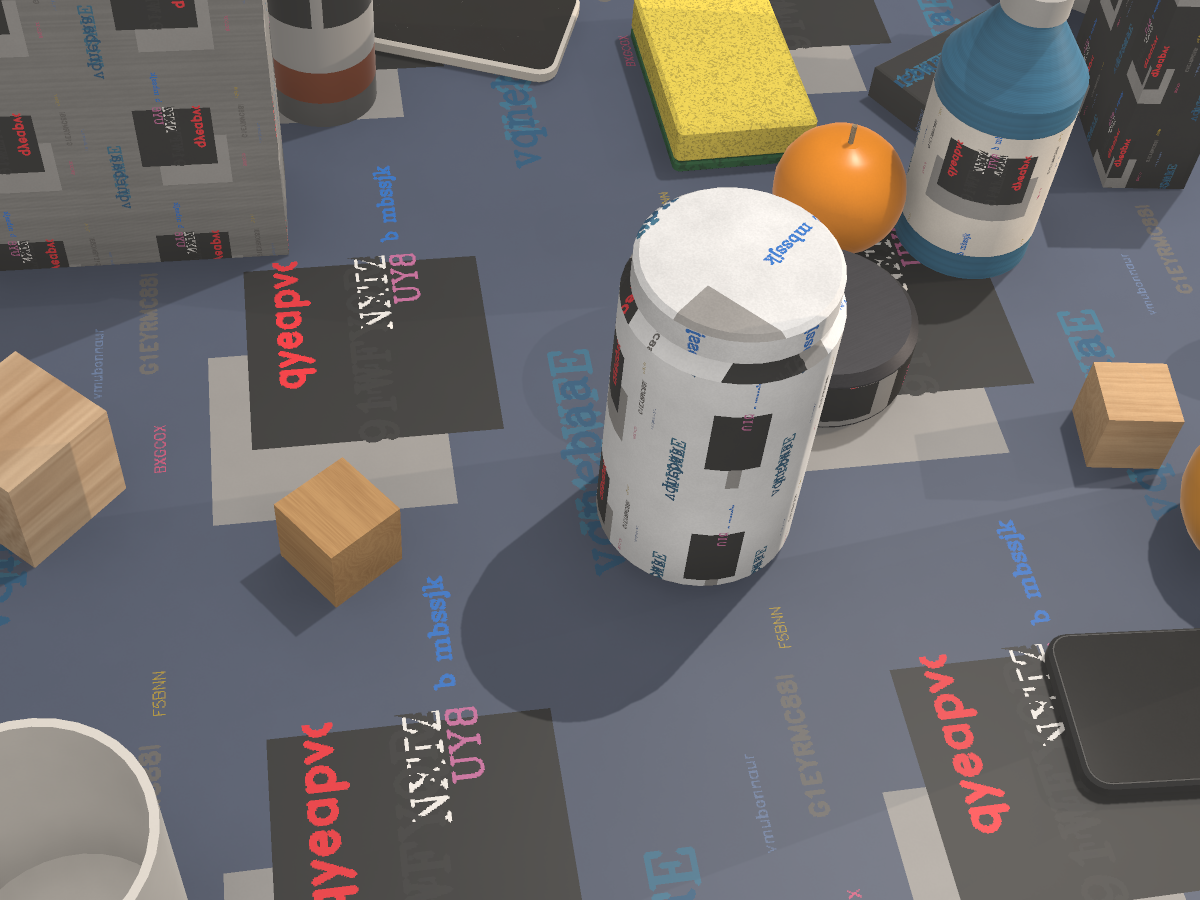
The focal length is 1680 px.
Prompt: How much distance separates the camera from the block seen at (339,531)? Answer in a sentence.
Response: The range from the camera to the block seen at (339,531) is 25.4 in.

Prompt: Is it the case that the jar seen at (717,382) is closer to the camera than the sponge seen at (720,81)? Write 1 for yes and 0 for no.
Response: 1

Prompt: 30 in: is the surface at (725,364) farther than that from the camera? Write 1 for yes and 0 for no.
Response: 0

